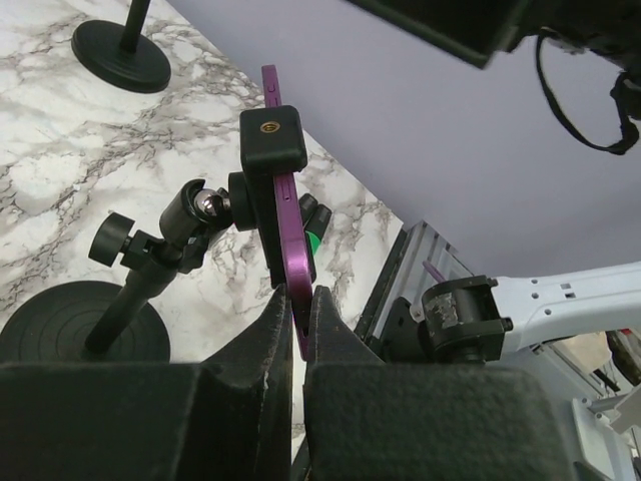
- Which sits in front relative to the camera, the point at 262,147 or the point at 507,88?
- the point at 262,147
- Compute the depth of the point at 176,18 in camera coordinates.
- 0.62m
- At what distance from the camera does the point at 392,149 appear?
- 0.66m
